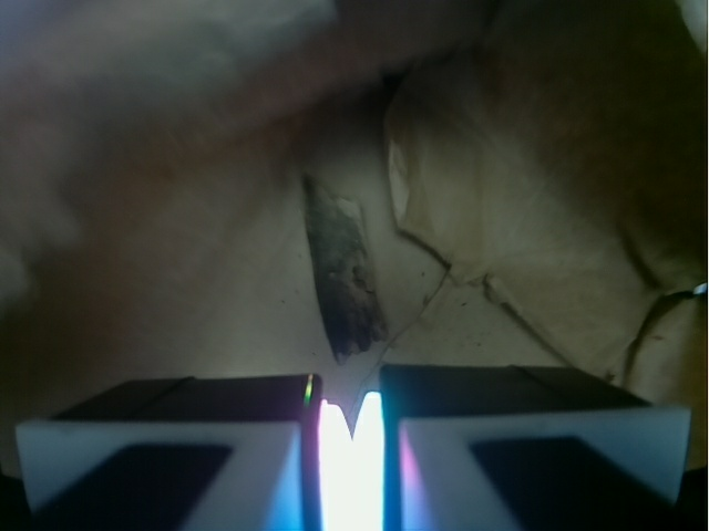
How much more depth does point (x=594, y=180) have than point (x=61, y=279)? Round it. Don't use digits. Five centimetres.
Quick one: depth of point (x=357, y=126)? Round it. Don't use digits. Fourteen centimetres.
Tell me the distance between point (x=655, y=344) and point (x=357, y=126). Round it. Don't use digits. Sixteen centimetres.
